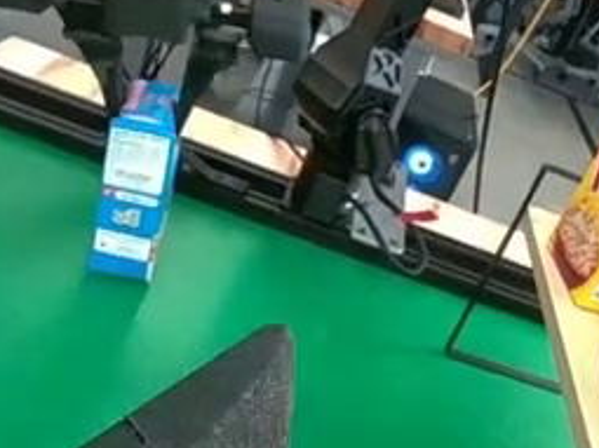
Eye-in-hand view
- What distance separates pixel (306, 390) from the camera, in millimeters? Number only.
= 524
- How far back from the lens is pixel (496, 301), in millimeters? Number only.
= 693
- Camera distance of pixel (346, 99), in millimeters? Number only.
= 609
